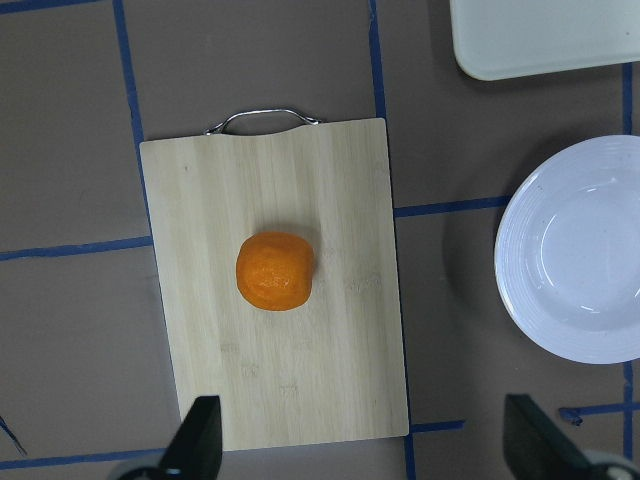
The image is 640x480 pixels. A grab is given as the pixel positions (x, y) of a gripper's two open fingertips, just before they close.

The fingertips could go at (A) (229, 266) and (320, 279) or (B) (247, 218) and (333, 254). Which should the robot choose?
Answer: A

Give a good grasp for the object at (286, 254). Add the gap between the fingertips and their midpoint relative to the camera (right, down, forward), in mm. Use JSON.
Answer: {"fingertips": [[227, 269], [323, 271]], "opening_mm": 88, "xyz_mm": [-44, 26, 425]}

